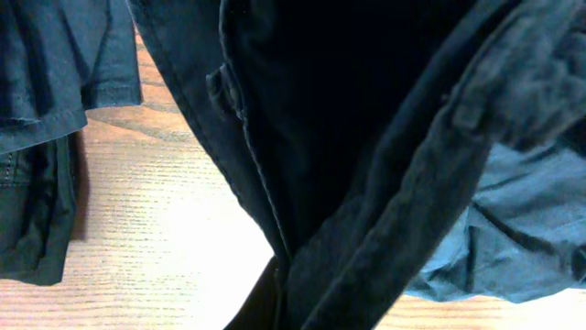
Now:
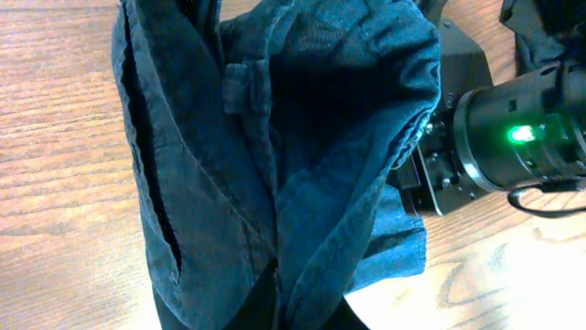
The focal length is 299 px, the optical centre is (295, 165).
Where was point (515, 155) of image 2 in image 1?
out of view
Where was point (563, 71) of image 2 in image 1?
moved
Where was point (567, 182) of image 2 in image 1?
moved
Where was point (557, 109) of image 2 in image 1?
out of view
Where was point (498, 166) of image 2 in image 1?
out of view
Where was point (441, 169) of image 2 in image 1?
out of view
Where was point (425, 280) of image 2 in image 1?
out of view
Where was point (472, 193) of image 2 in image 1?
moved
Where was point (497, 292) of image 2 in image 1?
out of view
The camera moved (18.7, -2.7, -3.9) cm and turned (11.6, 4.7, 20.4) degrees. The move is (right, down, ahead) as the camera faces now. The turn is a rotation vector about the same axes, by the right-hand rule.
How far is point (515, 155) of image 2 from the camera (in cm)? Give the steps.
Match in image 1: out of view, so can't triangulate
Estimated depth ~ 14.3 cm
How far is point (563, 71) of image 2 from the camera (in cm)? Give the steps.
Match in image 1: it moved, so can't triangulate
Estimated depth ~ 12.5 cm
